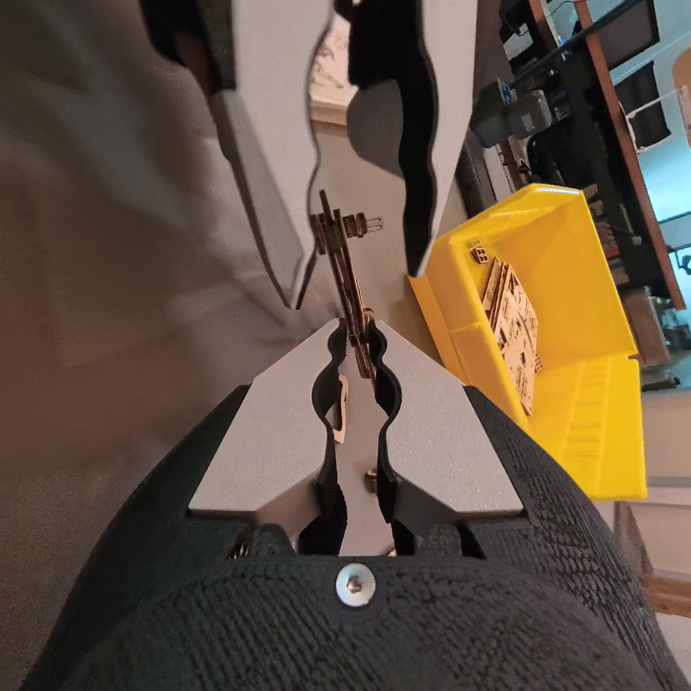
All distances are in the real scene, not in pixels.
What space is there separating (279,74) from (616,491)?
0.289 meters

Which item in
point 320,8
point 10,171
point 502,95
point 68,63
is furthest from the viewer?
point 502,95

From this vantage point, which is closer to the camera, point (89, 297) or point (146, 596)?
point (146, 596)

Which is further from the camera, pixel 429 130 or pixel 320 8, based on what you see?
pixel 429 130

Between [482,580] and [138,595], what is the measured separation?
0.174ft

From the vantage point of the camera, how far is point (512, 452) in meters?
0.074

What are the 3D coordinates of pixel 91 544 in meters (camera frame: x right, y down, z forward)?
(-0.078, 0.061, 0.105)

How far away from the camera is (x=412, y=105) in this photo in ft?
0.392

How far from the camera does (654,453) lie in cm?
329.8

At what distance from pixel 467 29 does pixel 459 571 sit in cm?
14.9

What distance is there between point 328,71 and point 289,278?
0.212 m

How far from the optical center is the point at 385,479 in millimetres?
72

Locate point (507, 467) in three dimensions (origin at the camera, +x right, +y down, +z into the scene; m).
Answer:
(0.035, 0.027, 0.070)

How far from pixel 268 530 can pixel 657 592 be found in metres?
3.836

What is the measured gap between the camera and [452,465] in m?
0.071

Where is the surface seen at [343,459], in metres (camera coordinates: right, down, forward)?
(0.000, 0.062, 0.179)

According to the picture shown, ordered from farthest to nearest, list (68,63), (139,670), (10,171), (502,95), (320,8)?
(502,95), (68,63), (10,171), (320,8), (139,670)

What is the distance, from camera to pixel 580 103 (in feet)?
4.261

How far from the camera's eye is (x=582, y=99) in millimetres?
1288

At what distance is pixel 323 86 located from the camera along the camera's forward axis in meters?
0.231

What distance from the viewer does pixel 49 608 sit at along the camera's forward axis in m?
0.096

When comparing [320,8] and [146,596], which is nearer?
[146,596]

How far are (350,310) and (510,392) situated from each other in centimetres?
15.0
